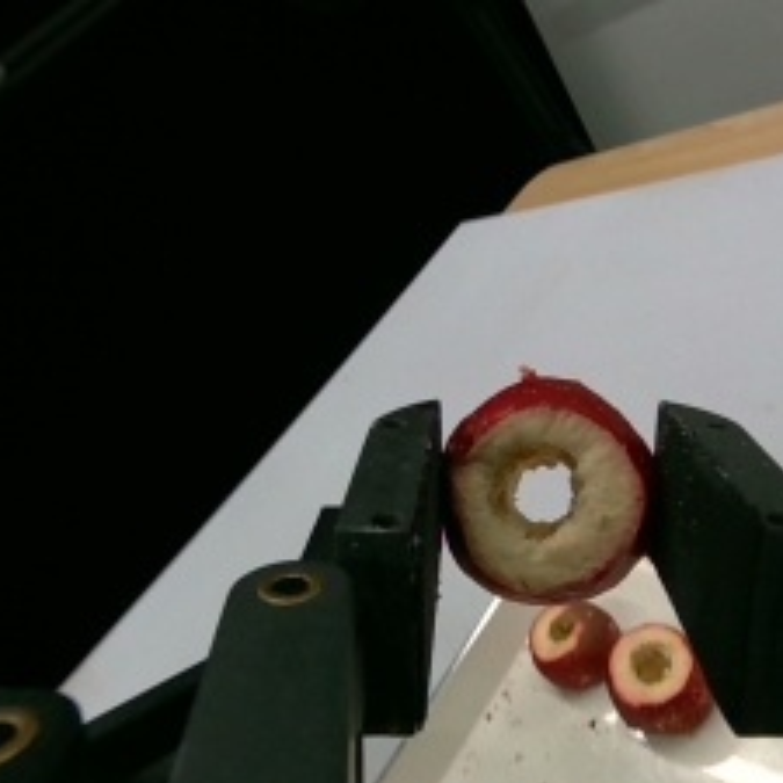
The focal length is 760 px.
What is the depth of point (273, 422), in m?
1.435
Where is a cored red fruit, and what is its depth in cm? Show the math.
Pixel: (541, 562)
Edges: (450, 487), (645, 487)
Apparent size = 645 - 450 = 195 px
Real size ≈ 2.2 cm
Distance from the camera = focal length × real size / apparent size = 760 × 2.2 / 195 = 8.6 cm
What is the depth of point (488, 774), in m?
0.245
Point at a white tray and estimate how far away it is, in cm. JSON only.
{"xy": [527, 760], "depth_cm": 24.0}
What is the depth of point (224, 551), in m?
0.501
